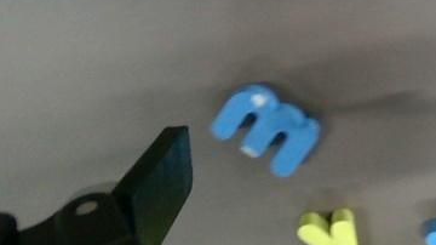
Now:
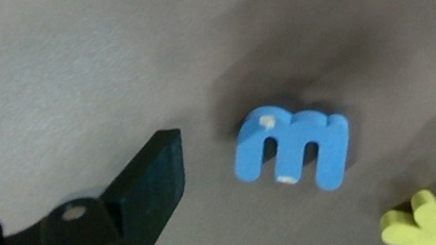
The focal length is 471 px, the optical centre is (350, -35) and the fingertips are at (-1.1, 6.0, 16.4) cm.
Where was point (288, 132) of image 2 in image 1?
[270, 115]
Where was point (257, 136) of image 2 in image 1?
[244, 107]
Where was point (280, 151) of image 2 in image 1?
[256, 126]
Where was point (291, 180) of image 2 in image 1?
[252, 153]
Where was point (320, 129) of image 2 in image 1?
[296, 125]
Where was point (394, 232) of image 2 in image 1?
[309, 231]
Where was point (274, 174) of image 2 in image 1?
[241, 142]
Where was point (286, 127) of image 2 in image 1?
[270, 111]
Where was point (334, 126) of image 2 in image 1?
[307, 128]
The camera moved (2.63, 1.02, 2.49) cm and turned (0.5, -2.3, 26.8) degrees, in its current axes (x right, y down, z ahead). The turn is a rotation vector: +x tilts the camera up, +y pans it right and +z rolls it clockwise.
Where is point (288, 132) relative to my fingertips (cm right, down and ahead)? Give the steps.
In image 1: (270, 115)
Lens distortion: small
Corrected for the turn = (270, 115) rotated by (-0.5, 2.3, -26.8) degrees = (365, 135)
Parallax in x = 365 - 288 = 77 px
Pixels from centre = 365 - 350 = 15 px
Depth = (focal length * move right - pixels from centre * move ahead) / parallax = (471 * 2.63 - 15 * 2.49) / 77 = (1238.73 - 37.35) / 77 = 1201.38 / 77 = 15.6 cm
Right of the camera = (x - centre x) * depth / focal length = (288 - 350) * 15.6 / 471 = -2.1 cm
Down from the camera = (y - centre y) * depth / focal length = (132 - (-35)) * 15.6 / 471 = 5.5 cm
From the fingertips = (right, down, depth) - fingertips = (-2.1, 5.5, 15.6) - (-1.1, 6.0, 16.4) = (-1.0, -0.5, -0.8) cm
If I closed now, would that point be between the fingertips? yes
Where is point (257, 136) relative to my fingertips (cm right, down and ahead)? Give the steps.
In image 1: (244, 107)
Lens distortion: small
Corrected for the turn = (244, 107) rotated by (-0.5, 2.3, -26.8) degrees = (339, 139)
Parallax in x = 339 - 257 = 82 px
Pixels from centre = 339 - 350 = -11 px
Depth = (focal length * move right - pixels from centre * move ahead) / parallax = (471 * 2.63 - (-11) * 2.49) / 82 = (1238.73 - (-27.39)) / 82 = 1266.12 / 82 = 15.4 cm
Right of the camera = (x - centre x) * depth / focal length = (257 - 350) * 15.4 / 471 = -3.0 cm
Down from the camera = (y - centre y) * depth / focal length = (136 - (-35)) * 15.4 / 471 = 5.6 cm
From the fingertips = (right, down, depth) - fingertips = (-3.0, 5.6, 15.4) - (-1.1, 6.0, 16.4) = (-1.9, -0.4, -1.0) cm
If I closed now, would that point be between the fingertips? maybe
